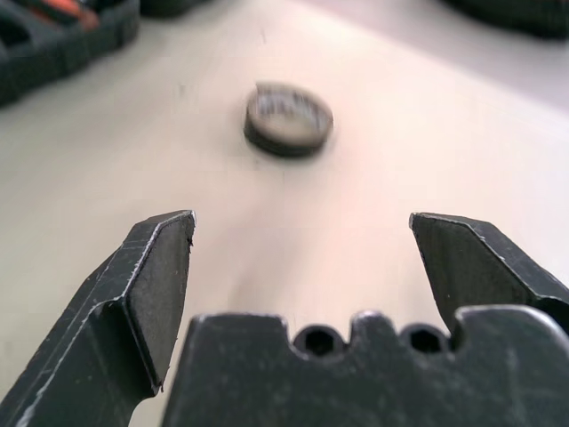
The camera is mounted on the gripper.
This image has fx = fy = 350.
Quick check: width of the tape roll at x=286, y=118, in millimetres?
Answer:
About 51 millimeters across.
From this vantage point, how far off is the tape roll at x=286, y=118, in millimetres?
Answer:
It's about 206 millimeters away.
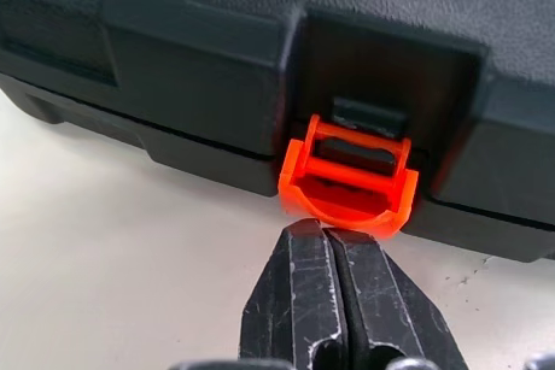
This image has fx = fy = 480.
Quick check: width of the orange latch at x=346, y=175, in millimetres?
Answer:
About 27 millimeters across.
From this vantage point, how far off is the orange latch at x=346, y=175, in millimetres?
Answer:
It's about 99 millimeters away.
